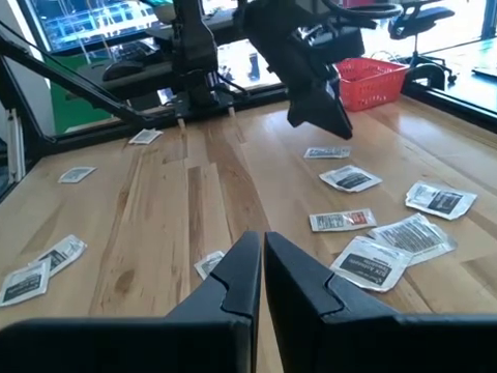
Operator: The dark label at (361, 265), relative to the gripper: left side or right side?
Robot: right
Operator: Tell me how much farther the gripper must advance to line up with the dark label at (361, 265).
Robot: ~5.8 inches
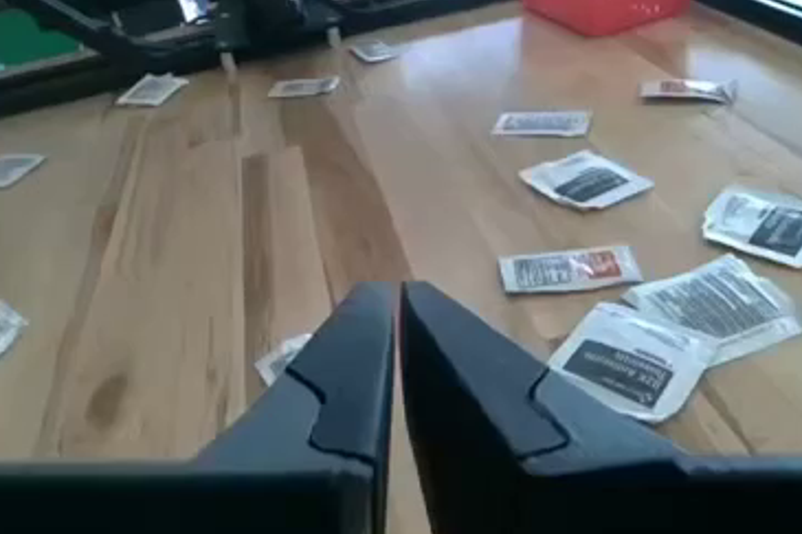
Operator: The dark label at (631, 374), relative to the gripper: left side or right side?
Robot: right
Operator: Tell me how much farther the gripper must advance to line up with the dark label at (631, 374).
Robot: ~5.5 inches
